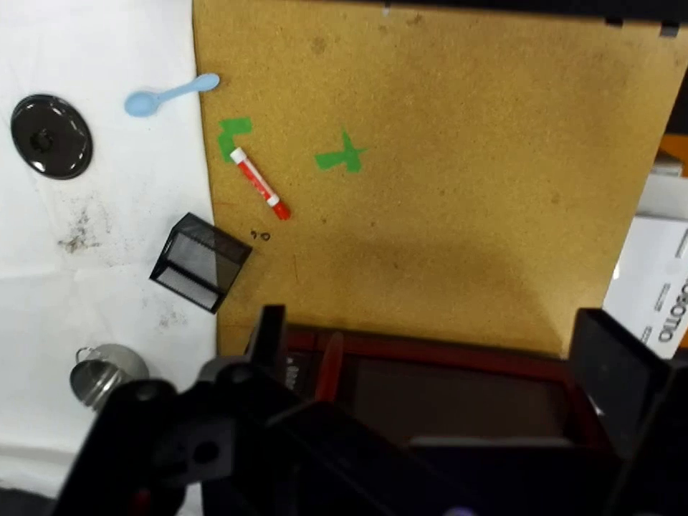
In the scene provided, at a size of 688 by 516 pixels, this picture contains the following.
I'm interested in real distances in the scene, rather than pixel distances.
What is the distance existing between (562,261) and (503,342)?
0.512ft

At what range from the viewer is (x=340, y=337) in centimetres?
78.7

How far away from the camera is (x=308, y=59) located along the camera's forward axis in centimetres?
66.3

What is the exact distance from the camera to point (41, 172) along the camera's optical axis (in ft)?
2.458

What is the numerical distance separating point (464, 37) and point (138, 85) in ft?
1.380

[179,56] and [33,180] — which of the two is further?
[33,180]

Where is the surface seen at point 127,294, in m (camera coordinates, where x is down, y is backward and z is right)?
(0.060, -0.855, -0.354)

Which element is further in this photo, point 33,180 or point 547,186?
point 33,180

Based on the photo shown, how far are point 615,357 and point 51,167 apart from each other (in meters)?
0.793

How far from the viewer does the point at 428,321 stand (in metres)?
0.811

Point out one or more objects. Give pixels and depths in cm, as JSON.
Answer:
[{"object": "black lid", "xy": [51, 136], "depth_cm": 72.2}, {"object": "blue spoon", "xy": [143, 103], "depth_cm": 69.7}]

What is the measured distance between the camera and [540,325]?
794mm

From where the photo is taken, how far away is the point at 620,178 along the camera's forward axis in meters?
0.686

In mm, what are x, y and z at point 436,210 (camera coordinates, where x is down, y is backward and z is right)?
(-66, -731, 128)

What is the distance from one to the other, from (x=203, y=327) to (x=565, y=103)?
0.631 m

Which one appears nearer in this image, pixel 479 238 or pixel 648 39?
pixel 648 39

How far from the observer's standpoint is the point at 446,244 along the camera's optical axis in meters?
0.752

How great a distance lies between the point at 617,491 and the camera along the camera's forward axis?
0.246 ft
